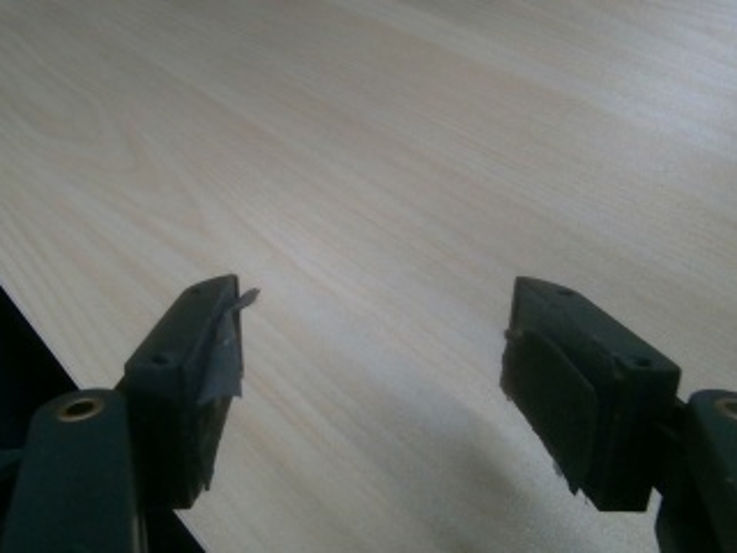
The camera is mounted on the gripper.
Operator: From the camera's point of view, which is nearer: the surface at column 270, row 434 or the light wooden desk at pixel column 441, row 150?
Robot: Going with the surface at column 270, row 434.
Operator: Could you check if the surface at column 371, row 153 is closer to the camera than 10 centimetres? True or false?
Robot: False.
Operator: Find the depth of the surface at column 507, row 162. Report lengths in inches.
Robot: Somewhere near 7.1 inches.
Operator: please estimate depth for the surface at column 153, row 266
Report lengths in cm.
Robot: Its depth is about 16.7 centimetres.
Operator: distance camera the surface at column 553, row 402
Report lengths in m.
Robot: Roughly 0.085 metres.
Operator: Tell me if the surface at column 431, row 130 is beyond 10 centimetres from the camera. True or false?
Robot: True.
